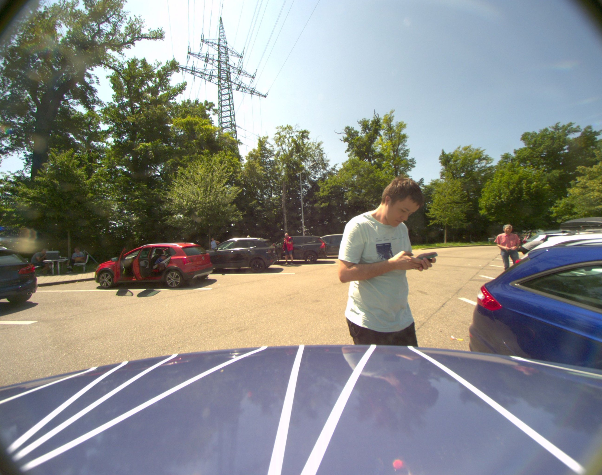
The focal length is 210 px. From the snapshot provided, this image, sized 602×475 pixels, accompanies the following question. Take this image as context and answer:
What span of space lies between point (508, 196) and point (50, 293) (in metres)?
36.7

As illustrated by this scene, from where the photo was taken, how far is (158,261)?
7.18 metres

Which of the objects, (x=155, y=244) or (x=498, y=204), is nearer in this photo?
(x=155, y=244)

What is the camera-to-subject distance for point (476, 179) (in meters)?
39.5

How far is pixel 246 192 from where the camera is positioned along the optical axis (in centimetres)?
2548

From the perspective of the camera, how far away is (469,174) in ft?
126

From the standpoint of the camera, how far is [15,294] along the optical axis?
5.14 meters

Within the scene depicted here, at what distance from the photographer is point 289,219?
1060 inches

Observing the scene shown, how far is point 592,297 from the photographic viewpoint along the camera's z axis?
1.22 metres

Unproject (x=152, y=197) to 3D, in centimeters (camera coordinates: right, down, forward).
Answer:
(-1504, -429, 2131)

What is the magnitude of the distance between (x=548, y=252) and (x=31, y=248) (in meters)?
27.8

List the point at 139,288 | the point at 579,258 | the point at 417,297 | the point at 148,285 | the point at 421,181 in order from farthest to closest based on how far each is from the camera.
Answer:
the point at 421,181 → the point at 139,288 → the point at 148,285 → the point at 579,258 → the point at 417,297

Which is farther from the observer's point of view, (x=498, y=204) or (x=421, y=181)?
(x=421, y=181)

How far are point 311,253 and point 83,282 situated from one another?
10145mm

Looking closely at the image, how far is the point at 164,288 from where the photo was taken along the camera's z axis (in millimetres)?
7602

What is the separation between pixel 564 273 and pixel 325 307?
172cm

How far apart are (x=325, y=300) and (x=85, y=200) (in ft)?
58.1

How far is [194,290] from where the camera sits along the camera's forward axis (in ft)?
23.2

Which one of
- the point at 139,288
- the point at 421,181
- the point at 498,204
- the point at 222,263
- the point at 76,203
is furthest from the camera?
the point at 421,181

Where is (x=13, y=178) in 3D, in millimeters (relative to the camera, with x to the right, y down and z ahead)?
(-24847, -5324, 18200)

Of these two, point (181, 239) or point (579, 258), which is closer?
point (579, 258)

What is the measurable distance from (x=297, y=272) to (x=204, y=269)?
4.08 m

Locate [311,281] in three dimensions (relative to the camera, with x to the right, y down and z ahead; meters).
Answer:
(0.33, 1.56, 7.85)
